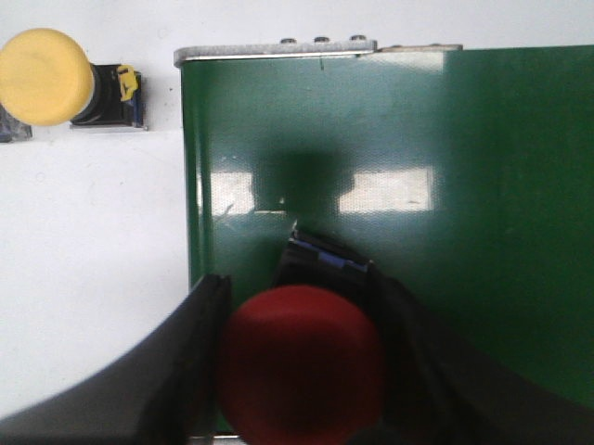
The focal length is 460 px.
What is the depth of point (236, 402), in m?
0.095
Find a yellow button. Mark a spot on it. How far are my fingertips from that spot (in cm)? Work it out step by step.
Where the fingertips would meet: at (296, 333), depth: about 11.6 cm
Yellow button: at (46, 74), depth: about 17.7 cm
Ahead = object depth - fingertip depth = 17.7 - 11.6 = 6.1 cm
Right of the fingertips: about -9.5 cm
Down from the fingertips: about -8.2 cm
Total distance = sqrt(ahead^2 + right^2 + down^2) = sqrt(6.1^2 + (-9.5)^2 + (-8.2)^2) = 14.0 cm
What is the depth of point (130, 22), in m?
0.249
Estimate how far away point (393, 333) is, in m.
0.091
